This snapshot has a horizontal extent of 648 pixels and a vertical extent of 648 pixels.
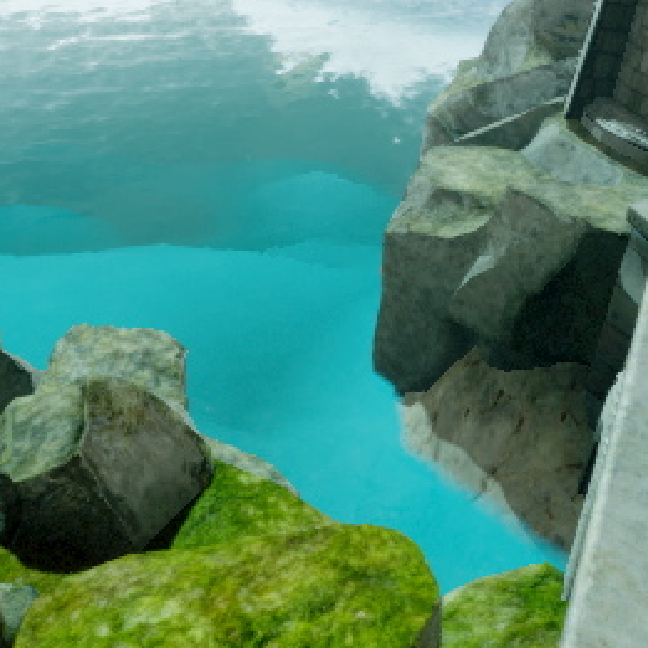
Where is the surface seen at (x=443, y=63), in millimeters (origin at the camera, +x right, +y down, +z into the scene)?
(11385, -23513, 81674)

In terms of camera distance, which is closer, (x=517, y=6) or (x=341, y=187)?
(x=517, y=6)

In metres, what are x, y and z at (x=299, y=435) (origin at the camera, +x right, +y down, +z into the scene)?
(-0.54, 2.57, 17.46)

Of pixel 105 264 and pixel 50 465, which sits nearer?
pixel 50 465

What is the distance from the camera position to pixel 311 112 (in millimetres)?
63825

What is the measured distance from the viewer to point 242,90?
69057 mm

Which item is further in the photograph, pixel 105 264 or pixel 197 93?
pixel 197 93

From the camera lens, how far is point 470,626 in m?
6.71

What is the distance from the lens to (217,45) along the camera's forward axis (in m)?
81.1

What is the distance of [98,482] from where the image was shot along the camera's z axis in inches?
257

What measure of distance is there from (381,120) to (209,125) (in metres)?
13.6

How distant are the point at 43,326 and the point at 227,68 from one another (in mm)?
54992

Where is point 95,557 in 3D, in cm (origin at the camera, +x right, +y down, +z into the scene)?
(-196, 202, 658)

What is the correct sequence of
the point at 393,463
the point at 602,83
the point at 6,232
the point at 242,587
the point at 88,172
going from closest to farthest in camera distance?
the point at 242,587 → the point at 393,463 → the point at 602,83 → the point at 6,232 → the point at 88,172

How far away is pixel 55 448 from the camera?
6.60m

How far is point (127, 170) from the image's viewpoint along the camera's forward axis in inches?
1570

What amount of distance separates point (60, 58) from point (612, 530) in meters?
76.0

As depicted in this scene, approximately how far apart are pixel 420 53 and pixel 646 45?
71060 mm

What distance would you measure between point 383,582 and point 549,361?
9.36m

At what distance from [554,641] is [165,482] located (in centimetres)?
366

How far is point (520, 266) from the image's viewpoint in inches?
528

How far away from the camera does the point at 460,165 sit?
55.9 feet

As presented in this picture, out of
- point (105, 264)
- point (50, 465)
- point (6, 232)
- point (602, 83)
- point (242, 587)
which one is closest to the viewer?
point (242, 587)
